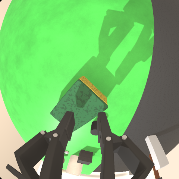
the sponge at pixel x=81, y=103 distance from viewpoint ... 12.0 cm
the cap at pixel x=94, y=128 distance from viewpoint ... 15.0 cm
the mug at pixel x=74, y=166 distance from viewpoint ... 21.1 cm
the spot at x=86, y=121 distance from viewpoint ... 13.2 cm
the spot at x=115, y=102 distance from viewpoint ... 15.0 cm
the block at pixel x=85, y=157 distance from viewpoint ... 20.6 cm
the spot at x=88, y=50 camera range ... 12.3 cm
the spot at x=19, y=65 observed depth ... 15.1 cm
